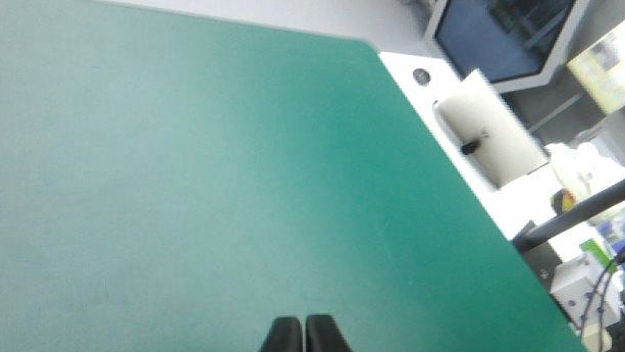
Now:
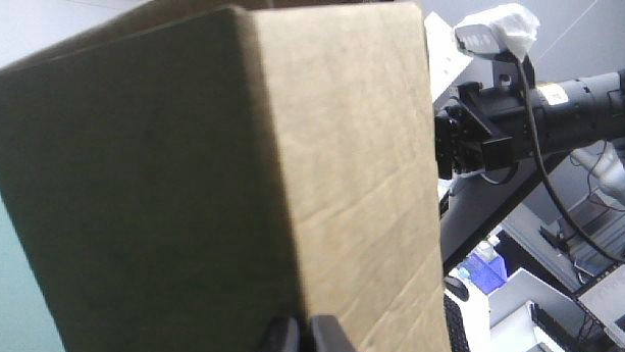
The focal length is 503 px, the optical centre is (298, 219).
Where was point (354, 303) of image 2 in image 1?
out of view
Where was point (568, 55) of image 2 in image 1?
out of view
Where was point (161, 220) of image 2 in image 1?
out of view
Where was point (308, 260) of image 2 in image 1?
out of view
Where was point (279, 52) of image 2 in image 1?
out of view
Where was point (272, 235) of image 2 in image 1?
out of view
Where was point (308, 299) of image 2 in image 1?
out of view
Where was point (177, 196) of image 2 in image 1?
out of view
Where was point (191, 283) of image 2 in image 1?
out of view
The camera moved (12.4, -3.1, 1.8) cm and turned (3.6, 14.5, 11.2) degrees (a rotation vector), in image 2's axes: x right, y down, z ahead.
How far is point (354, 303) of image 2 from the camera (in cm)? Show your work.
In image 1: out of view, so can't triangulate
Estimated depth ~ 14.0 cm
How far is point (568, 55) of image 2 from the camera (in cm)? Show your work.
In image 1: out of view, so can't triangulate
Estimated depth ~ 244.0 cm
